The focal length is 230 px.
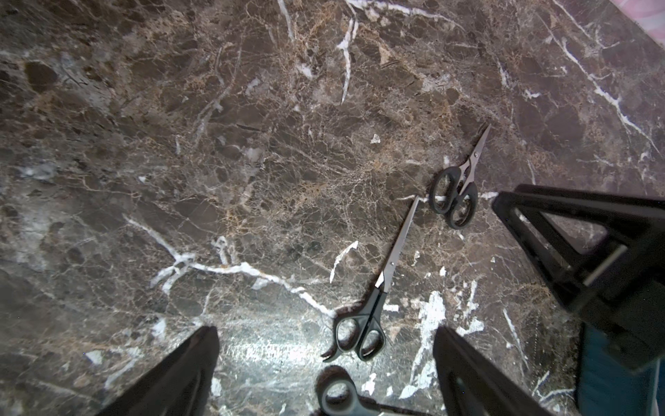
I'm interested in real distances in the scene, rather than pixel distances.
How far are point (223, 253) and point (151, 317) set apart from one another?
0.06 meters

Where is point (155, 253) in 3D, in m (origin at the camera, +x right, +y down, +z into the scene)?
(-0.121, 0.031, 0.166)

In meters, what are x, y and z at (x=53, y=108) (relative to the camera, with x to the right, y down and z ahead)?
(-0.174, -0.059, 0.149)

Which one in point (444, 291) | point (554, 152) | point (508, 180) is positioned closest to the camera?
point (444, 291)

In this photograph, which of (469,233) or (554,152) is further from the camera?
(554,152)

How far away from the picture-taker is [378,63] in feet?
0.71

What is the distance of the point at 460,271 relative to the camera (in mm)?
249

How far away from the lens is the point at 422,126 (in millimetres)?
232

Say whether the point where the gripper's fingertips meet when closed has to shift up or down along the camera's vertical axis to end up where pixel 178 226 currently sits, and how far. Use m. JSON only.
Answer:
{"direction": "up", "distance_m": 0.037}

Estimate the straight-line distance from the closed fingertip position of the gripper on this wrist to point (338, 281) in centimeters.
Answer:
11.4

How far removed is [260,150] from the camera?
0.19 meters

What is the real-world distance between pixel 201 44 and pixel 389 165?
0.18 metres

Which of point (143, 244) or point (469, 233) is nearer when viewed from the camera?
point (143, 244)

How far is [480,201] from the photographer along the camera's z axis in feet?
0.84

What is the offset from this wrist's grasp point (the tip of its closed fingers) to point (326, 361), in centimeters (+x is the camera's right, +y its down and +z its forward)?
(0.1, 7.4, 10.6)

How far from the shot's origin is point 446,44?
0.788 feet

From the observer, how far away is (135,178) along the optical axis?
162 mm

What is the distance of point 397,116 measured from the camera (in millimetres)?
224

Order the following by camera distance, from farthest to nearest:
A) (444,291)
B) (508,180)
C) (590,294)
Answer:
(508,180)
(444,291)
(590,294)

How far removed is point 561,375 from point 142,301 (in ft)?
1.58

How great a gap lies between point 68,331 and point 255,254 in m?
0.12

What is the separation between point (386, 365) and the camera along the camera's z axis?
22.4cm

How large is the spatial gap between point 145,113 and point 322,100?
13.2 cm

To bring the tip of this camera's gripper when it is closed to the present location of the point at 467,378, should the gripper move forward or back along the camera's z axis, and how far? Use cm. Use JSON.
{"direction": "back", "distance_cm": 2.1}

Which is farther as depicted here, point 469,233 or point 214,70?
point 469,233

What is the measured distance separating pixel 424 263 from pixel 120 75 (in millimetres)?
287

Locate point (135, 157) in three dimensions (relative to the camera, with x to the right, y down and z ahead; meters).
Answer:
(-0.131, -0.033, 0.162)
